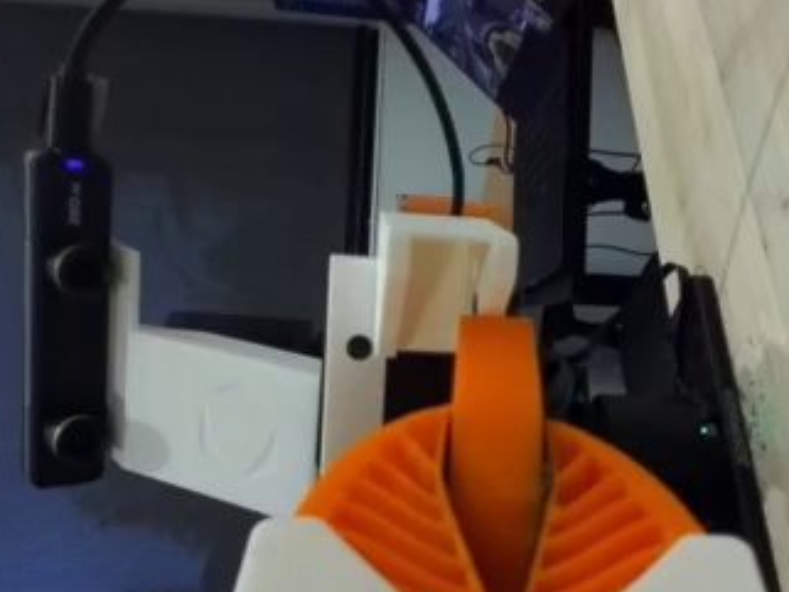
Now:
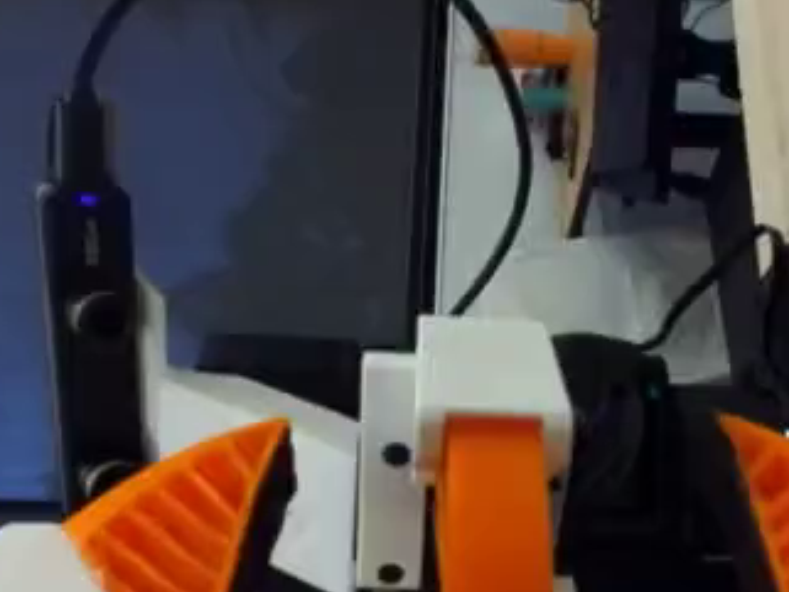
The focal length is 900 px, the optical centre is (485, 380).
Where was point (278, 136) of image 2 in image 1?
[206, 290]
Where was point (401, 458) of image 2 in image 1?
[365, 350]
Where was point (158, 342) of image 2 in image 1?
[131, 296]
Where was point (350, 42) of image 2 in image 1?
[279, 207]
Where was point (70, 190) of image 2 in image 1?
[58, 153]
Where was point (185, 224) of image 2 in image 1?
hidden
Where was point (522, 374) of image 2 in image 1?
[475, 232]
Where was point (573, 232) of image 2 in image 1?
hidden
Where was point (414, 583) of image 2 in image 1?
hidden
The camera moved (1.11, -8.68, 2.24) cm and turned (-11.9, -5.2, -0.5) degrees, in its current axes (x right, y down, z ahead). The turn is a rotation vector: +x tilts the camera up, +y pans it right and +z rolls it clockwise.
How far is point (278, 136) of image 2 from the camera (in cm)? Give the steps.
Same point in image 1: (206, 290)
Lens distortion: small
Without the rotation = (206, 290) rotated by (11.9, 5.2, 0.5) degrees = (285, 97)
Disparity in y = 97 - 136 = -39 px
Pixels from centre = 97 - 380 = -283 px
Depth = (focal length * move down - pixels from centre * move ahead) / disparity = (900 * (-8.68) - (-283) * 2.24) / (-39) = (-7812 - (-633.92)) / (-39) = -7178.08 / (-39) = 184.1 cm
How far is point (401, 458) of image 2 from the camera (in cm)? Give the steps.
Same point in image 1: (365, 350)
Lens distortion: small
Without the rotation = (365, 350) rotated by (11.9, 5.2, 0.5) degrees = (446, 159)
Disparity in y = 159 - 458 = -299 px
Pixels from centre = 159 - 380 = -221 px
Depth = (focal length * move down - pixels from centre * move ahead) / disparity = (900 * (-8.68) - (-221) * 2.24) / (-299) = (-7812 - (-495.04)) / (-299) = -7316.96 / (-299) = 24.5 cm
